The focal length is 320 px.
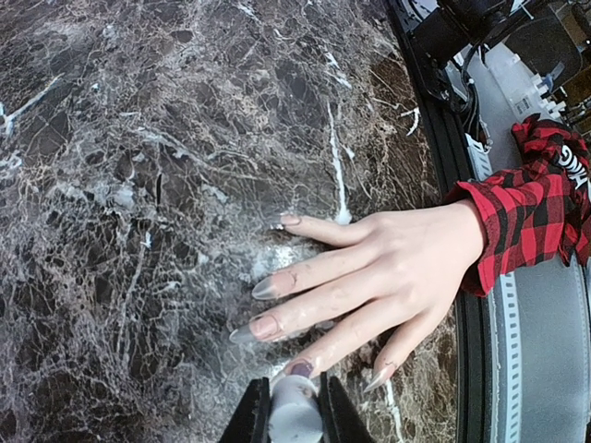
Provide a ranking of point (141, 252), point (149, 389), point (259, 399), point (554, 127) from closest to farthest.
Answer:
1. point (259, 399)
2. point (149, 389)
3. point (141, 252)
4. point (554, 127)

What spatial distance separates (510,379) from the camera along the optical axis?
0.24 meters

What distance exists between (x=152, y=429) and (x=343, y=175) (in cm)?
19.2

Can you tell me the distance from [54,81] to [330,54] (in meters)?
0.23

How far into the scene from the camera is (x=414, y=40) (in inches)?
13.38

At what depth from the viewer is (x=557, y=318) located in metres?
0.33

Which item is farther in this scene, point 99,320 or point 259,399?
point 99,320

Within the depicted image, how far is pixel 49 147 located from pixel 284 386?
163 millimetres

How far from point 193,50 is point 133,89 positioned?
0.06m

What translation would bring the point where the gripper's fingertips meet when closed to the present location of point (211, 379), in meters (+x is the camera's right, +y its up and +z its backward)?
(-0.039, -0.022, -0.045)

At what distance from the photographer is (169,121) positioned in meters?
0.17

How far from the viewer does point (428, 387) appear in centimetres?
19.2

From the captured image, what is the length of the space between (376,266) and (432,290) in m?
0.05

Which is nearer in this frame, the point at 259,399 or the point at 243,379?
the point at 259,399

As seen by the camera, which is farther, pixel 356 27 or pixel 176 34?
pixel 356 27

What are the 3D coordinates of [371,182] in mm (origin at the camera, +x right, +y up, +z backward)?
(62, 30, -228)

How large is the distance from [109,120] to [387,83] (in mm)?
258

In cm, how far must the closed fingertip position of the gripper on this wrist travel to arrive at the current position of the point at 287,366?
3.9

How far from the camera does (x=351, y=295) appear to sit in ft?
0.51

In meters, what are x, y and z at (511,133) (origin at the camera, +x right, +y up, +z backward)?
(0.380, 0.152, -0.432)

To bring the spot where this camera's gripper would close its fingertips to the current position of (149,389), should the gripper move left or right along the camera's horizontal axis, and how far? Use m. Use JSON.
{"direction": "left", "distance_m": 0.066}

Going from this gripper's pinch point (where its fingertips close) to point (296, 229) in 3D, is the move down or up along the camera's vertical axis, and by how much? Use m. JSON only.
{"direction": "up", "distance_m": 0.050}

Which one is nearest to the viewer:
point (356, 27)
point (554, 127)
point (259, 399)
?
point (259, 399)

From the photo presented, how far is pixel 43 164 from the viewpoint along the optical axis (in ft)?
0.43

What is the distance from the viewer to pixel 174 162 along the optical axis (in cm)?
16.5

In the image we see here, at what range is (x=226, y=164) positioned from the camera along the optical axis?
0.588 ft

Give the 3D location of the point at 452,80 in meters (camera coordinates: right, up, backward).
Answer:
(0.228, 0.196, -0.368)
